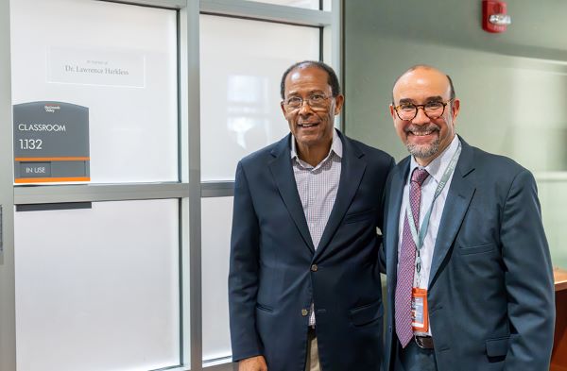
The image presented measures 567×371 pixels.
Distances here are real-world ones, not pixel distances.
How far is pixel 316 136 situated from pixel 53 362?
1318 millimetres

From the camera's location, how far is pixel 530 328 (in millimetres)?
1625

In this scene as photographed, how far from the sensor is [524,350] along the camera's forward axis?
163cm

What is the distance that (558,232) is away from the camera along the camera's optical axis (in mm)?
3561

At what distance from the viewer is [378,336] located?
6.84 ft

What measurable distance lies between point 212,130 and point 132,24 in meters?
0.54

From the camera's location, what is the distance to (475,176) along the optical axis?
5.73 feet

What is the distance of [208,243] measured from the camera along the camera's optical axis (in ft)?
8.30

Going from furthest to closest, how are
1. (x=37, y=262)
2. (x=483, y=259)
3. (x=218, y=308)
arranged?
1. (x=218, y=308)
2. (x=37, y=262)
3. (x=483, y=259)

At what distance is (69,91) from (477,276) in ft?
5.24

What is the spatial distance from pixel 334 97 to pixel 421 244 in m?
0.63

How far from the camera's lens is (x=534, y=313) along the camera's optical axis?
164 cm

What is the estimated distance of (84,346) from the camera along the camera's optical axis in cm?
228

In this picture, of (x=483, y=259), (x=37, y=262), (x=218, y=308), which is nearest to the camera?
(x=483, y=259)

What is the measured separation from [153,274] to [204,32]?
3.43 feet

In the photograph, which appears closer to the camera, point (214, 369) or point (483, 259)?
point (483, 259)

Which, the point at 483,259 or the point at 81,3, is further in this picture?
the point at 81,3

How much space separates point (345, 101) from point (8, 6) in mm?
1447

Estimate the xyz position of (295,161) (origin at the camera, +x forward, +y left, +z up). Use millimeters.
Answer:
(2100, -43, 85)

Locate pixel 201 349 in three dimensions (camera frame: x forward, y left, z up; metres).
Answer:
(2.43, 0.34, -0.69)

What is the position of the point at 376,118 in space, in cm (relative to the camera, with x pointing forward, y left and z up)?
(279, -45, 32)

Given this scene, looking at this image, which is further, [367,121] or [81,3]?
[367,121]

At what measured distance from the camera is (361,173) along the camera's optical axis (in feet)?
6.77
